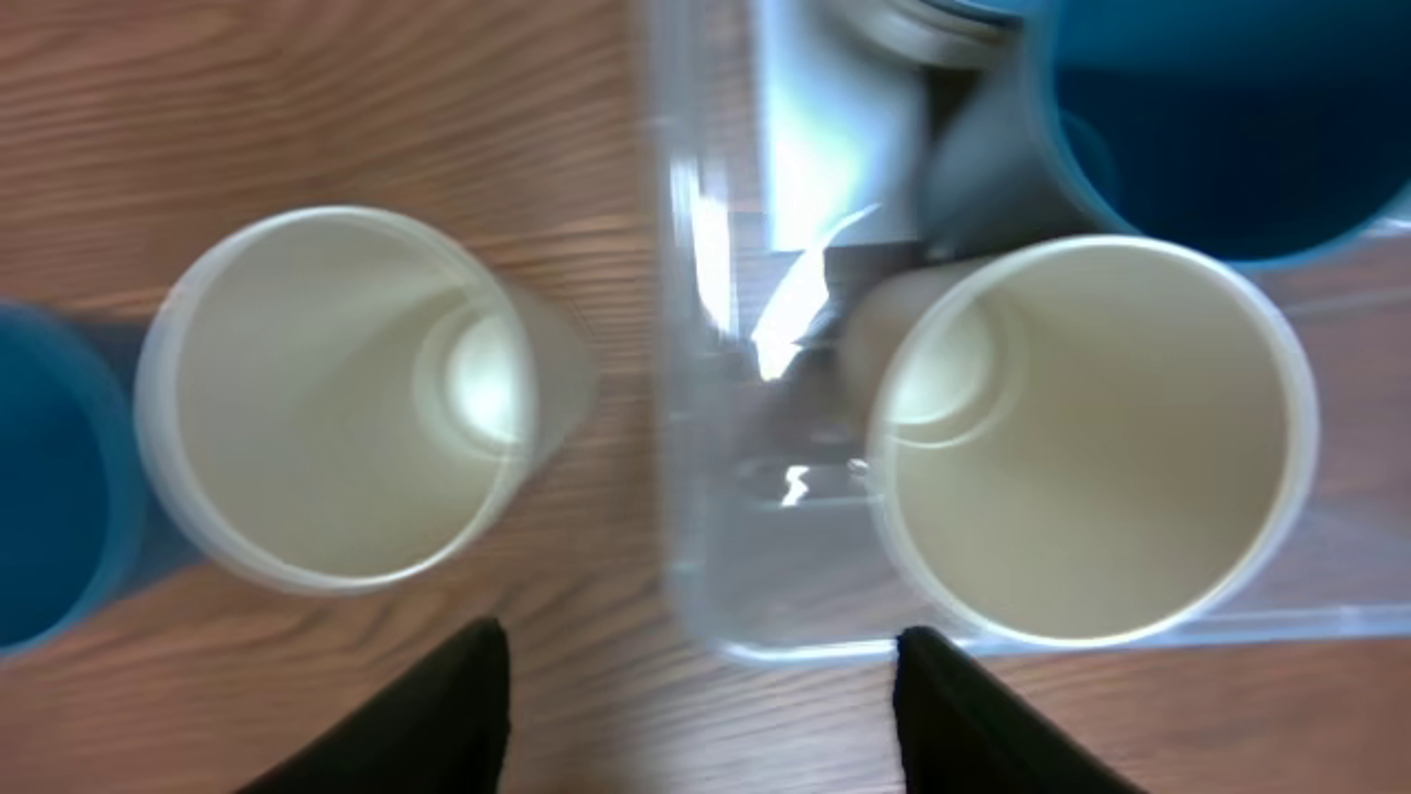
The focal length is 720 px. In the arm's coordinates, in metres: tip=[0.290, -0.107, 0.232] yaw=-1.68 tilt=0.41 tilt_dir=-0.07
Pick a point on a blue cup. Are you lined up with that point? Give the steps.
Blue cup: pixel (60, 475)
Where the gripper would land: (711, 503)
Offset right in the picture ≈ -0.220 m
Offset up in the picture ≈ 0.000 m
Picture right, in the arm's axes = (cos(yaw), sin(yaw)) = (cos(-1.68), sin(-1.68)) = (-0.109, -0.994)
Picture up, in the arm's axes = (-sin(yaw), cos(yaw)) = (0.994, -0.109)
Move = offset right * picture right + offset up * picture up = -0.220 * (-0.109, -0.994) + 0.000 * (0.994, -0.109) = (0.024, 0.219) m
New position = tip + move = (0.290, -0.107) + (0.024, 0.219) = (0.314, 0.112) m
Length of the move = sqrt(0.024^2 + 0.219^2) = 0.220 m
Lined up (within 0.02 m)? 0.220 >= 0.02, so no
